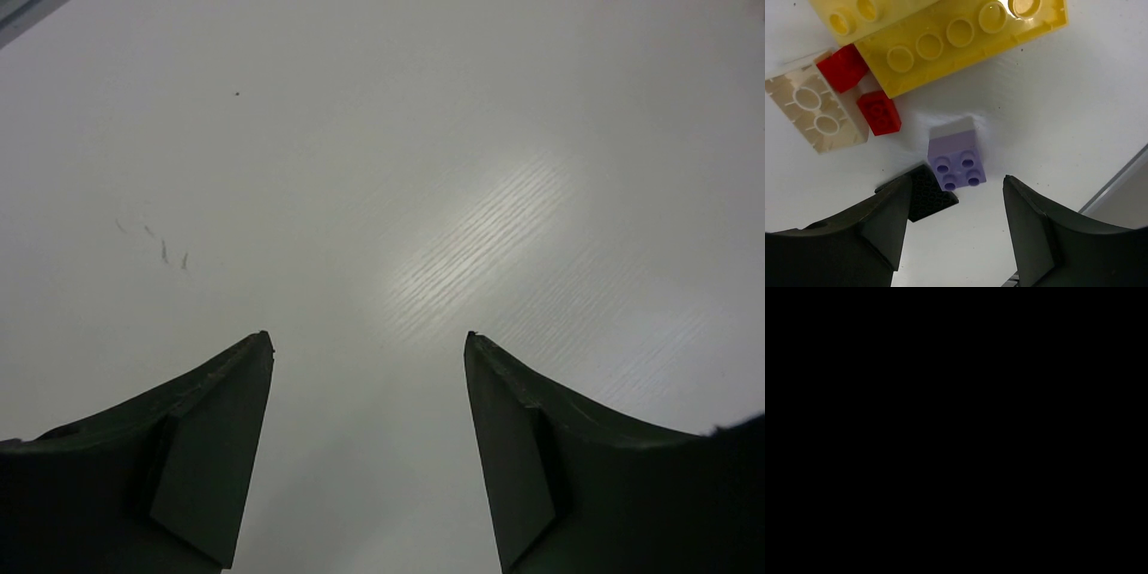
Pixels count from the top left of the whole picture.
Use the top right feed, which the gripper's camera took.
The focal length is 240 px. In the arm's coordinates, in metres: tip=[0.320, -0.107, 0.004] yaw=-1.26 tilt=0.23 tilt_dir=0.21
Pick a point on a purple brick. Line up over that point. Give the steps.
Purple brick: pixel (957, 160)
Where the gripper would land: (956, 176)
Offset right in the image ≈ 0.001 m
Offset up in the image ≈ 0.013 m
Image right, in the arm's axes = (cos(yaw), sin(yaw)) = (cos(-1.26), sin(-1.26)) = (0.306, -0.952)
Image up, in the arm's axes = (-sin(yaw), cos(yaw)) = (0.952, 0.306)
Move = offset right * image right + offset up * image up = 0.001 * (0.306, -0.952) + 0.013 * (0.952, 0.306) = (0.013, 0.003) m
Goal = tip + move = (0.320, -0.107) + (0.013, 0.003) = (0.333, -0.104) m
Distance to move = sqrt(0.013^2 + 0.003^2) = 0.013 m
Already lined up (within 0.02 m)? 0.013 < 0.02, so yes
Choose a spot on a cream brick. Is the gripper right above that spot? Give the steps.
Cream brick: pixel (816, 114)
Where the gripper would land: (956, 176)
Offset right in the image ≈ -0.073 m
Offset up in the image ≈ 0.049 m
Image right, in the arm's axes = (cos(yaw), sin(yaw)) = (cos(-1.26), sin(-1.26)) = (0.306, -0.952)
Image up, in the arm's axes = (-sin(yaw), cos(yaw)) = (0.952, 0.306)
Move = offset right * image right + offset up * image up = -0.073 * (0.306, -0.952) + 0.049 * (0.952, 0.306) = (0.024, 0.084) m
Goal = tip + move = (0.320, -0.107) + (0.024, 0.084) = (0.344, -0.023) m
Distance to move = sqrt(0.024^2 + 0.084^2) = 0.087 m
Lined up (within 0.02 m)? 0.087 >= 0.02, so no
